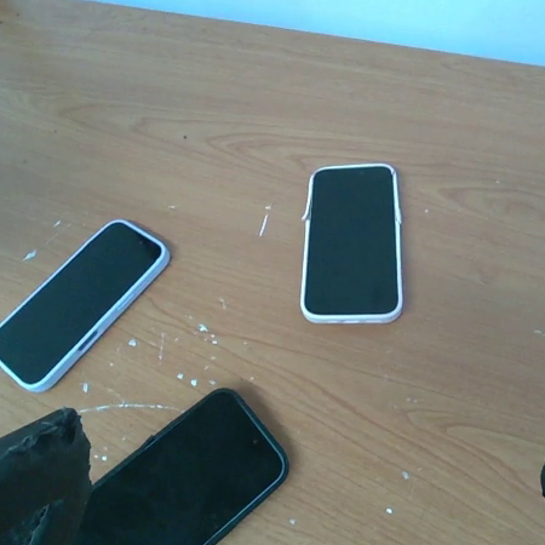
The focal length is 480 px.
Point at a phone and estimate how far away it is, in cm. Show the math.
Pixel: (39, 342)
Edge pixels: (7, 373), (147, 234)
Size in pixels = √((147 − 7)² + (373 − 234)²) = 197 px
True size ≈ 15.1 cm
Distance from the camera = focal length × true size ÷ size in pixels = 480 × 15.1 ÷ 197 = 36.8 cm
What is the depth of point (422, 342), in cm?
34.0
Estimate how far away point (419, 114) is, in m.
0.46
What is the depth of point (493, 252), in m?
0.37
